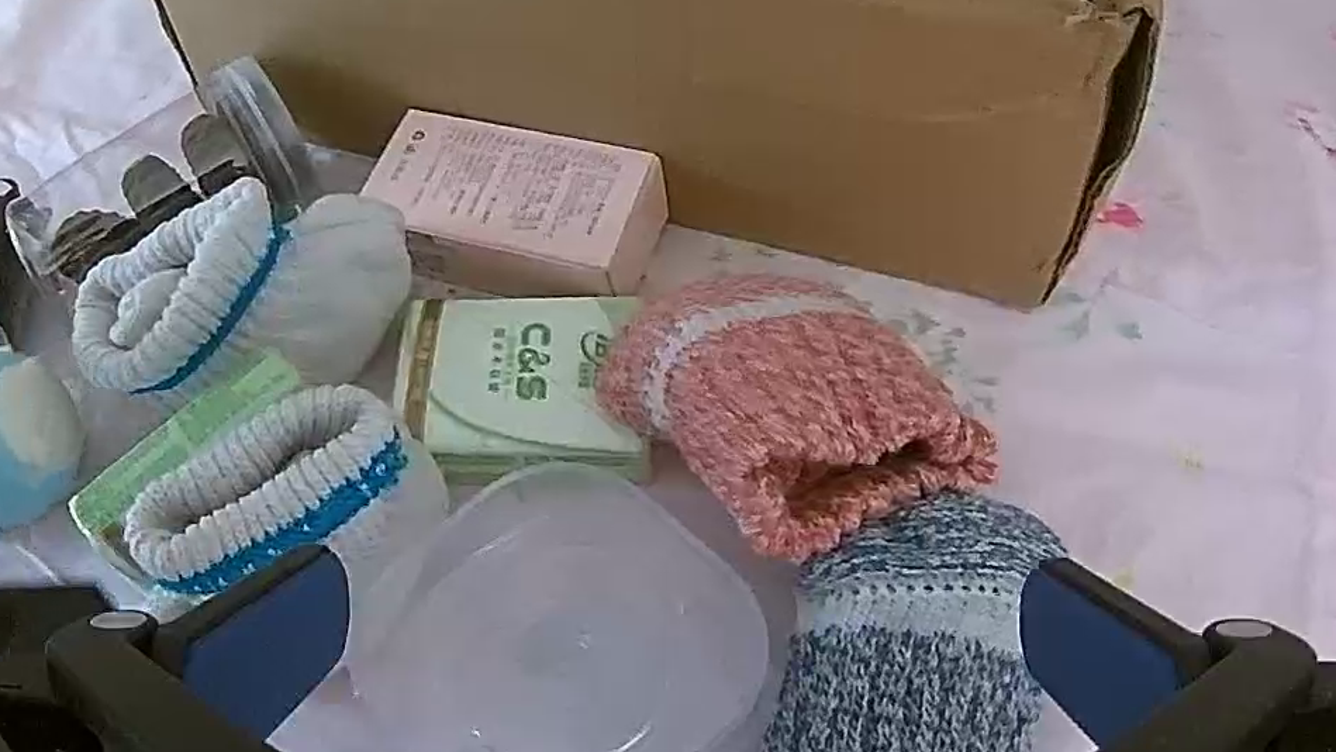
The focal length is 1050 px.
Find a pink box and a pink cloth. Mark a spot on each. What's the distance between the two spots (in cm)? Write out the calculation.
Pink box: at (500, 207), depth: about 27.5 cm
Pink cloth: at (813, 423), depth: about 19.6 cm
Gap across the image: about 8.8 cm
Depth gap = 27.5 - 19.6 = 7.9 cm
Distance = sqrt(gap across the image^2 + depth gap^2) = sqrt(8.8^2 + 7.9^2) = 11.8 cm
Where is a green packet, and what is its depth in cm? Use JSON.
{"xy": [102, 506], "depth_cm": 20.7}
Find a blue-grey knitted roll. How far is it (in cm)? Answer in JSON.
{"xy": [907, 696], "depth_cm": 18.5}
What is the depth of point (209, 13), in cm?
29.5
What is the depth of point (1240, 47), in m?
0.353
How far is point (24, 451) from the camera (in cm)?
23.1
